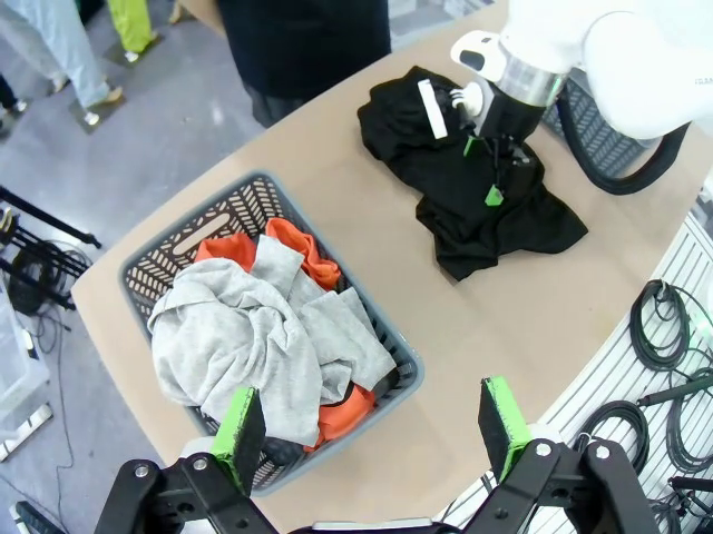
> Depth order question: does point 206,327 come after point 298,194 going away from the camera?
nope
> Depth order question: does point 194,419 come after point 397,172 going away from the camera?
nope
> Depth order question: does point 235,190 come after point 89,194 going away from the camera?
nope
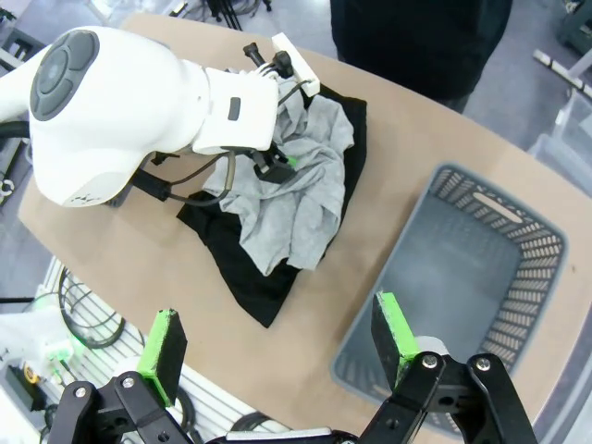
> Depth order question: does point 400,129 come after point 541,89 going away from the camera?
nope
> Depth order question: does point 89,269 come after point 45,258 going away from the camera?
nope
> Depth order question: does point 256,54 come after point 310,304 going away from the camera?
nope
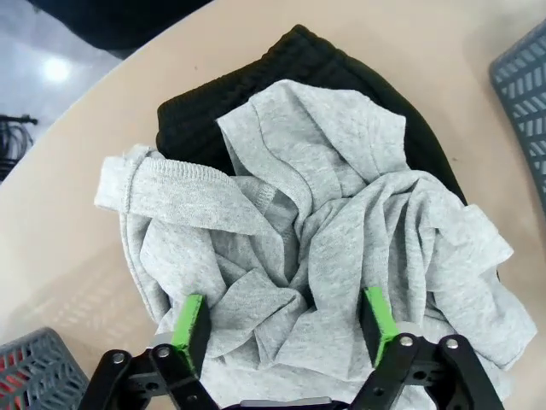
> Depth order question: does point 342,78 come after point 60,359 going away from the camera?
nope
> Depth order question: does point 53,369 come after point 242,236 going away from the camera?
yep
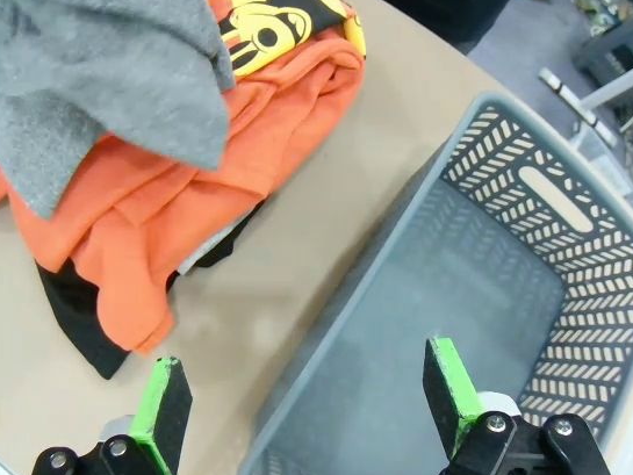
> Depth order question: does point 279,227 come after point 577,54 going away from the camera?
nope
> Depth order question: does point 173,416 come after point 280,249 going away from the camera?
nope
